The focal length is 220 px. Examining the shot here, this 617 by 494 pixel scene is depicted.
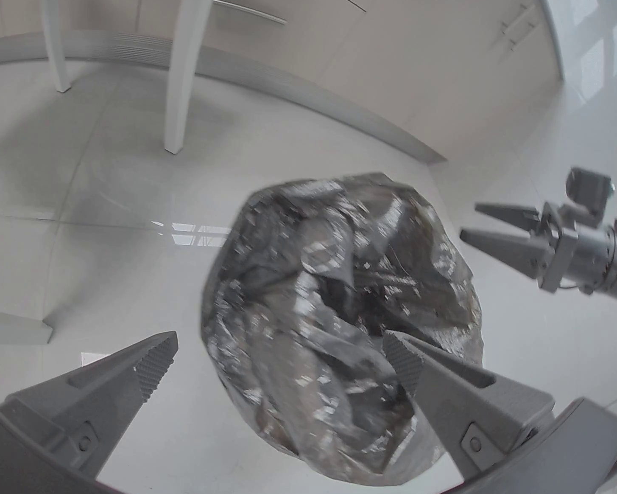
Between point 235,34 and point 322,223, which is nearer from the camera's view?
point 322,223

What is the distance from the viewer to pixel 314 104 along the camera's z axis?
631 mm

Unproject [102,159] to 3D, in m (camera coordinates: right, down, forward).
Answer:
(-0.348, -0.146, 0.257)

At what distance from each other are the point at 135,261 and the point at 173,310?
0.091 m

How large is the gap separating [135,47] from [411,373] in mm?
753

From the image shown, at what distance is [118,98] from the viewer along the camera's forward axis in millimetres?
297

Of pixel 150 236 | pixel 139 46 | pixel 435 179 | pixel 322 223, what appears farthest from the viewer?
pixel 435 179

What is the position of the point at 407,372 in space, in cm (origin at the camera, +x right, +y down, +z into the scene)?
(4.1, 5.1, 8.1)

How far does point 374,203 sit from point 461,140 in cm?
98.4

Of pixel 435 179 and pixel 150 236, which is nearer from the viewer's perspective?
pixel 150 236

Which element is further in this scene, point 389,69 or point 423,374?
point 389,69

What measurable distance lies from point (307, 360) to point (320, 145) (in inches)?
23.43

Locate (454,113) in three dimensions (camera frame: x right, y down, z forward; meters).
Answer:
(0.551, -0.468, 0.649)

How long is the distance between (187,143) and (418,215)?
0.413m

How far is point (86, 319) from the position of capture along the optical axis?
0.634 feet

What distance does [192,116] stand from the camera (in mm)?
387

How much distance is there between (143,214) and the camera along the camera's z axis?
27.8cm

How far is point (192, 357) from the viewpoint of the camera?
0.859 ft

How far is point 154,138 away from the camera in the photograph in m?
0.324

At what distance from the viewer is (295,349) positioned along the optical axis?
0.095 metres

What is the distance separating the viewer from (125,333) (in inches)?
8.68

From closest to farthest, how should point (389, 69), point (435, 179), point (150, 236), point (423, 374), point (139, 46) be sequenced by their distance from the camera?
point (423, 374), point (150, 236), point (139, 46), point (389, 69), point (435, 179)
